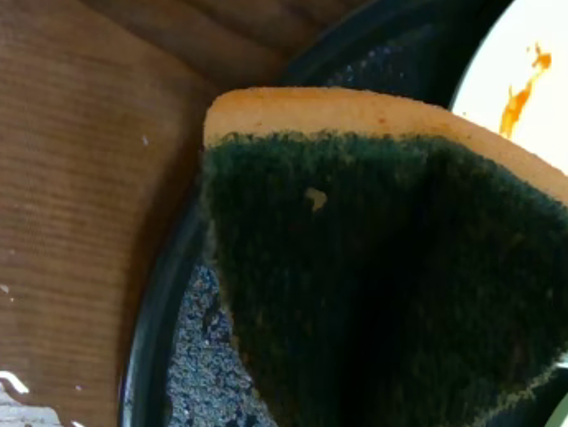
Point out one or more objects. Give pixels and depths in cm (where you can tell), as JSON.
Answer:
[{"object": "green-and-orange sponge", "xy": [391, 272]}, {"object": "tray floor", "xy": [211, 386], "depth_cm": 19.9}]

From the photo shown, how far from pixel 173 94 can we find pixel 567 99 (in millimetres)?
164

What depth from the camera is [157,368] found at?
18.6cm

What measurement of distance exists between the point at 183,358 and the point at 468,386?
14.5 cm

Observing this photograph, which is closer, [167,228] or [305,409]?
[305,409]

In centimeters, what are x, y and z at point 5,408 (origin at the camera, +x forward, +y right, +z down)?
(18.6, -9.2, 6.5)

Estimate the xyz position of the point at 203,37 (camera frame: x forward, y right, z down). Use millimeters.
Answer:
(192, -27, -61)

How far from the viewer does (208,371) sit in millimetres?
198

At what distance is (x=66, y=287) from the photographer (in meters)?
0.19

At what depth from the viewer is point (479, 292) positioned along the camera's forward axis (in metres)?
0.07

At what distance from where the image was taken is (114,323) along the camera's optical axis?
0.19 m

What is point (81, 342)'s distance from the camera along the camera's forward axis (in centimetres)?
19.1

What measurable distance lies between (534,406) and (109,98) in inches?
9.27

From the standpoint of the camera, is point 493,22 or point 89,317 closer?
point 89,317

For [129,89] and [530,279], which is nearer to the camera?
[530,279]

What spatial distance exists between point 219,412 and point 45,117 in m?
0.12

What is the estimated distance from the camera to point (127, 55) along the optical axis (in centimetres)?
18.5

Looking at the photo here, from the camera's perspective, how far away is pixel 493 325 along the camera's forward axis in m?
0.07
